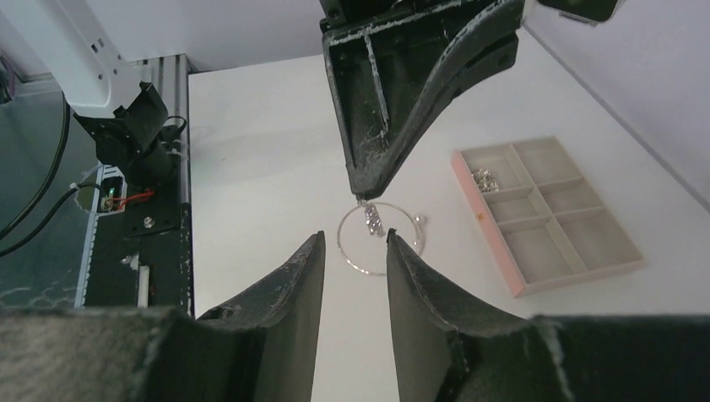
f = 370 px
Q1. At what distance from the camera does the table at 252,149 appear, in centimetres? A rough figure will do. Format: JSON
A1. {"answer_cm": 57}

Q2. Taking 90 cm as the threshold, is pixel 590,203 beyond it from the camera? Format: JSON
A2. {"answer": false}

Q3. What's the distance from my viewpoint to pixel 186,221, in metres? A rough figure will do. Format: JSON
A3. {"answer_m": 0.49}

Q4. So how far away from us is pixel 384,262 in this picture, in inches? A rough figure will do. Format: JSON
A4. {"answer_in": 18}

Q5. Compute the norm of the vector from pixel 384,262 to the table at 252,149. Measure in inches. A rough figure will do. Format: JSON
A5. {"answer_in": 11}

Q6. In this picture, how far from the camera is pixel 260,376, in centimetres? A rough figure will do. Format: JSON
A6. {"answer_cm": 5}

